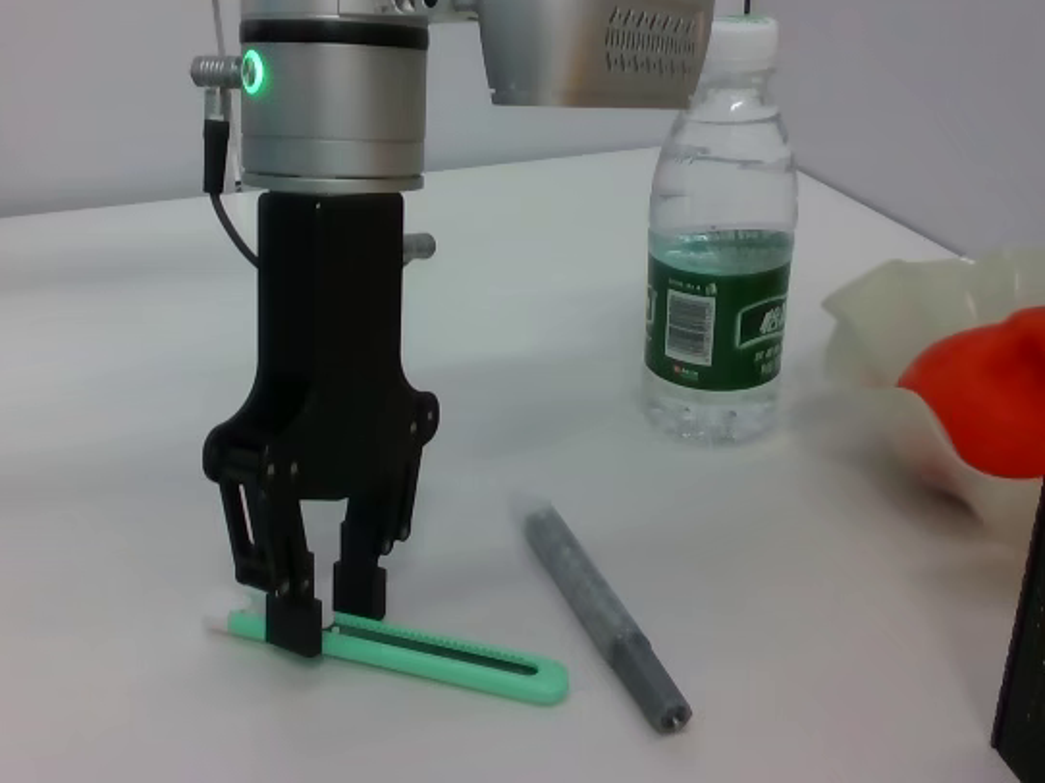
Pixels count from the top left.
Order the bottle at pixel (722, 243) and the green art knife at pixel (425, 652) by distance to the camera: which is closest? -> The green art knife
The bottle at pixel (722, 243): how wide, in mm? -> 60 mm
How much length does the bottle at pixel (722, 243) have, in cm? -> 18 cm
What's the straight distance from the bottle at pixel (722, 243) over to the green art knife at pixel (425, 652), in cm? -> 21 cm
